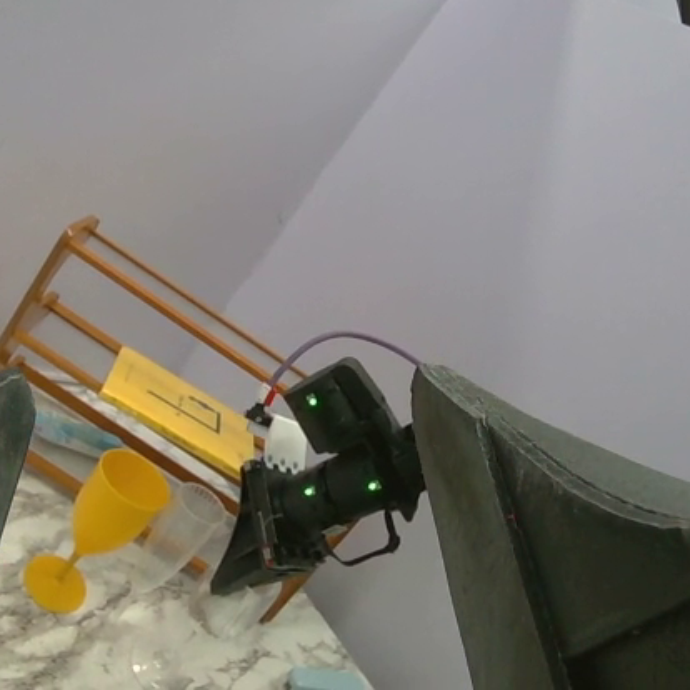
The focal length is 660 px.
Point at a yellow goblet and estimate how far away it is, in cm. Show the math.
Location: (130, 480)
Opposite edges: (34, 598), (149, 462)
Apparent span = sqrt((149 - 34)^2 + (598 - 462)^2) = 178 px
Real span ≈ 18.3 cm
Depth = focal length * real span / apparent span = 660 * 18.3 / 178 = 67.9 cm
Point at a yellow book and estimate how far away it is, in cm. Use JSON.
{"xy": [152, 394], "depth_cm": 82.4}
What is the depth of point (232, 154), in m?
1.012
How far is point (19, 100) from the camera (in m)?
0.769
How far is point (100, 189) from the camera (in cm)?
91.3
